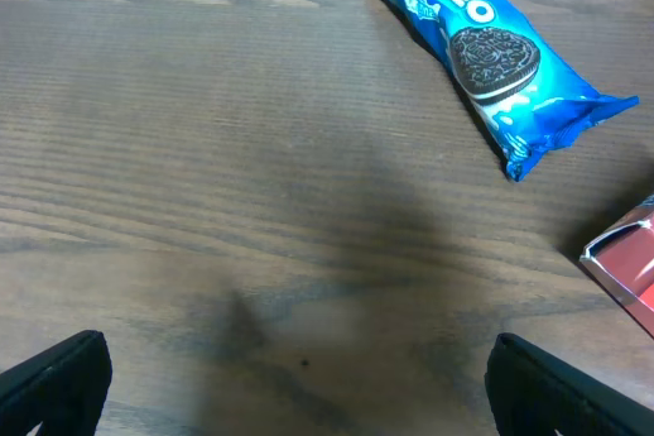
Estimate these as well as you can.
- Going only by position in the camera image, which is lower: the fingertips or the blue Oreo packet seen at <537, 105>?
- The fingertips
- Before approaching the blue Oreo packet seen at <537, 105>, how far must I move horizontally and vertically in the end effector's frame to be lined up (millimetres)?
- Right: 109 millimetres, up: 34 millimetres
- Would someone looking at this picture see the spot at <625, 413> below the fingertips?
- Yes
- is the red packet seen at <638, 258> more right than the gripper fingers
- Yes
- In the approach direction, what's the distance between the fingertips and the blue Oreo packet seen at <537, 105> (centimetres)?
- Around 11.3 centimetres
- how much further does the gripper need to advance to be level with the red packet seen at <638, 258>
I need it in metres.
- Around 0.053 metres
